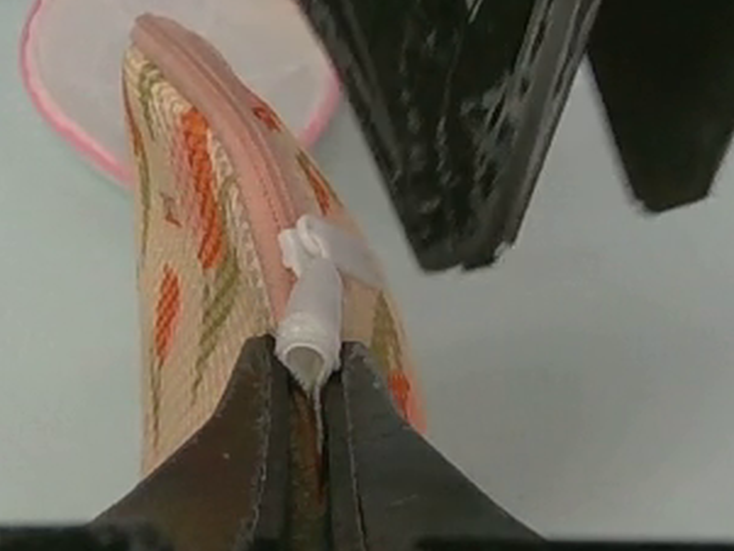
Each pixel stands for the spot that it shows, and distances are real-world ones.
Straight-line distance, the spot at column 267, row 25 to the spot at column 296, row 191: 382 millimetres.
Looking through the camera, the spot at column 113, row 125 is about 459 millimetres away.
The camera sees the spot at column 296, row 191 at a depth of 148 millimetres.
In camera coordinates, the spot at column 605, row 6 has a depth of 166 millimetres.
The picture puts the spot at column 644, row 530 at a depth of 433 millimetres.
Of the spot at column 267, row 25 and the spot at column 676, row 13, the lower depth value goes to the spot at column 676, row 13.
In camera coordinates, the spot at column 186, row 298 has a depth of 167 millimetres.
